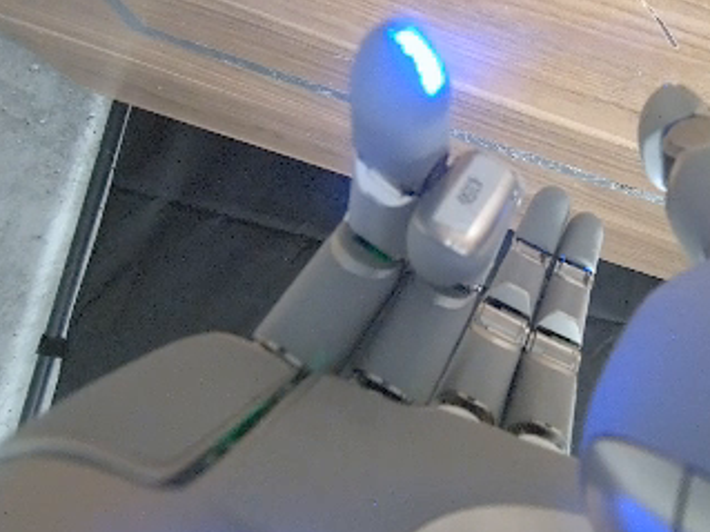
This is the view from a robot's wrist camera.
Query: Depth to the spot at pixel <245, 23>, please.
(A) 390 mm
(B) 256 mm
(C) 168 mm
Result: A
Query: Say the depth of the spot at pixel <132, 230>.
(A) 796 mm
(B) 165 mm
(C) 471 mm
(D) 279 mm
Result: A
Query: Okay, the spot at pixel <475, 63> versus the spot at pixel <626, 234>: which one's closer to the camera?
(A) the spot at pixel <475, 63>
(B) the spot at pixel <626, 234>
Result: A
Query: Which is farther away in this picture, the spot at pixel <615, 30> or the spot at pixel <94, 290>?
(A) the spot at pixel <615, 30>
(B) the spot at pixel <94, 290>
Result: B
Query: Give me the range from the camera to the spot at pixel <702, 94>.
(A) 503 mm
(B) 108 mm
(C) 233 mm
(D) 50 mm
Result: C
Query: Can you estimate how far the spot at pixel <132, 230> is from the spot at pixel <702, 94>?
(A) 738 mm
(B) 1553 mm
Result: A
